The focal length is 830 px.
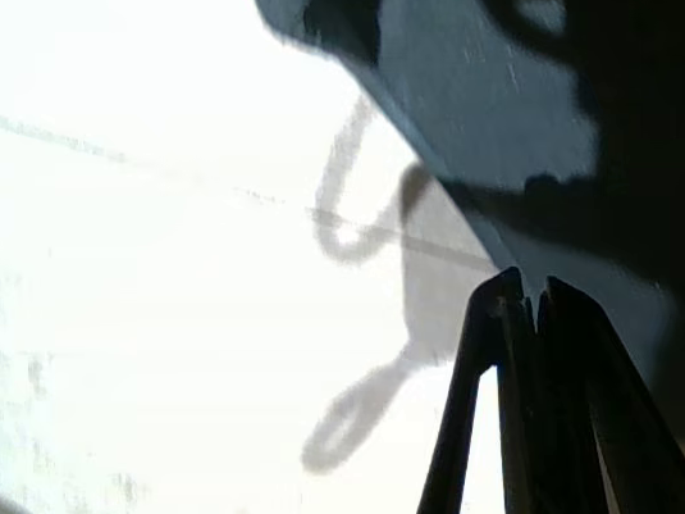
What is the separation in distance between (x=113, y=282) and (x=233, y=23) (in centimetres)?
8.8

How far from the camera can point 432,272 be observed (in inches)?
8.24

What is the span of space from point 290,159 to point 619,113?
79mm

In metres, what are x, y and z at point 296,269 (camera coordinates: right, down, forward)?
(-0.011, 0.004, 0.222)

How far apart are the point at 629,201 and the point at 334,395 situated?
105mm

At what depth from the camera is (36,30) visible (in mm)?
210

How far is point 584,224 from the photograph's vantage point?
18.5cm

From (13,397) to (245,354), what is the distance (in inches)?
3.56

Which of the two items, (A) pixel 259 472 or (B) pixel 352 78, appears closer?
(B) pixel 352 78

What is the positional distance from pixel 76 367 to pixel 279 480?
0.072 meters

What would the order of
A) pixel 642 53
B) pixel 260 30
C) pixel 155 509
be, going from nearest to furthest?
pixel 642 53
pixel 260 30
pixel 155 509

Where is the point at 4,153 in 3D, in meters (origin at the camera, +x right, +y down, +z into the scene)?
(-0.086, -0.026, 0.232)

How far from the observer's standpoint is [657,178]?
0.175m

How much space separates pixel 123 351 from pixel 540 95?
14.9 centimetres

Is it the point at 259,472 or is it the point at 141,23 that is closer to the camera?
the point at 141,23

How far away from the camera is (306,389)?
0.801 ft

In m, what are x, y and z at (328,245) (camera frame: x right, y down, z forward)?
(-0.003, -0.003, 0.215)

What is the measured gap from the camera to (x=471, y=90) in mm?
179

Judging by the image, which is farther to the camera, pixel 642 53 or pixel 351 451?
pixel 351 451

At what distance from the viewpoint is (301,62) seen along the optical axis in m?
0.192

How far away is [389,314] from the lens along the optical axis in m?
0.221

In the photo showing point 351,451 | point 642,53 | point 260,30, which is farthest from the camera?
point 351,451

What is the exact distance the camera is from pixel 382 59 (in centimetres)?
18.3
